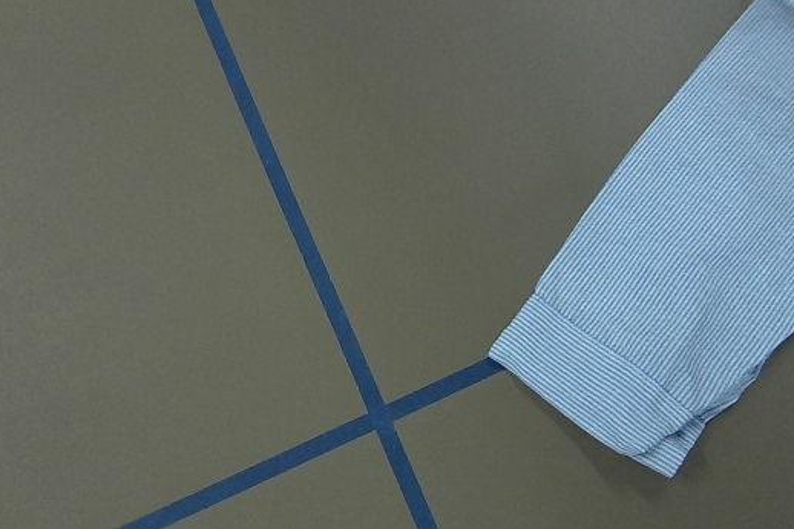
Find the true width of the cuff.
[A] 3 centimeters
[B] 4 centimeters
[B]
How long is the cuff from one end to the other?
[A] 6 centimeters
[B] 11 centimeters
[B]
